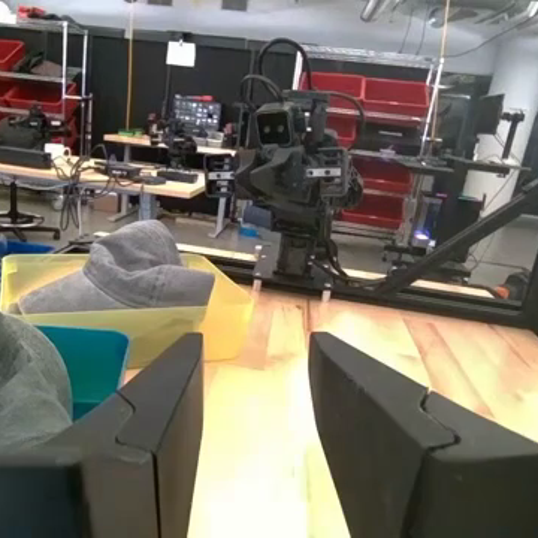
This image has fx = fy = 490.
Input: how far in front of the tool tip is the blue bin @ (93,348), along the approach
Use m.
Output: 0.263 metres
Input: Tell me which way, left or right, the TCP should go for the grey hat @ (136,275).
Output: Left
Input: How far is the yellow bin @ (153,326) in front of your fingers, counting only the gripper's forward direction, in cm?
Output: 33.7 centimetres
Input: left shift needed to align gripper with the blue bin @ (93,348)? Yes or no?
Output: Yes
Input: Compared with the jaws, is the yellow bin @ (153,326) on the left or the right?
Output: Left
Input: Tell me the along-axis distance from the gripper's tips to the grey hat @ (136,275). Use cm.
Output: 36.7 centimetres
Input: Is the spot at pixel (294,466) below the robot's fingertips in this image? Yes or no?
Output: Yes
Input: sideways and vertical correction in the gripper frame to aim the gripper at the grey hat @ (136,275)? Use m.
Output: 0.091 metres left, 0.115 metres down
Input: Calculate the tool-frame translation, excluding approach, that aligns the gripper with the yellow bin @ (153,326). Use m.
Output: 0.072 metres left, 0.157 metres down
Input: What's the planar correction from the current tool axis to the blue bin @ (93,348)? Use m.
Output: 0.113 metres left, 0.142 metres down
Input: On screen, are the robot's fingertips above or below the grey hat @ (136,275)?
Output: Below
